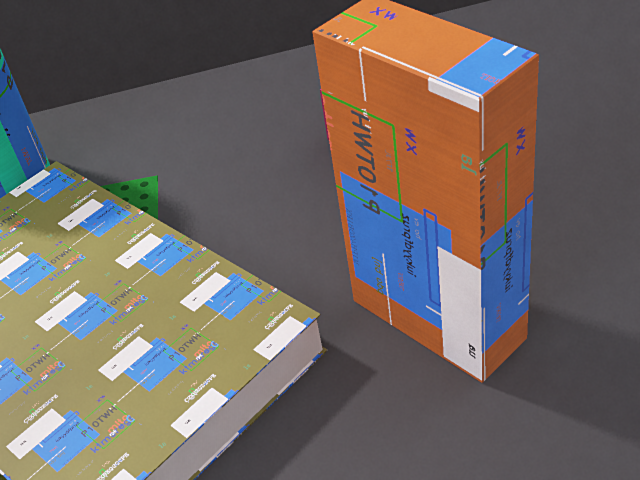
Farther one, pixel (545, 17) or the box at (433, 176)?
pixel (545, 17)
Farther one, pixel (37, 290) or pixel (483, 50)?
pixel (37, 290)
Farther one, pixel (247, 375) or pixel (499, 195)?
pixel (247, 375)
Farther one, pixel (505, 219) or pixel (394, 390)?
pixel (394, 390)
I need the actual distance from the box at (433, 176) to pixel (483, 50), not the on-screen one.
56 mm
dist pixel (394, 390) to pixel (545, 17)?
361 mm
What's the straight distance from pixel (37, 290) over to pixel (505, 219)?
259 mm
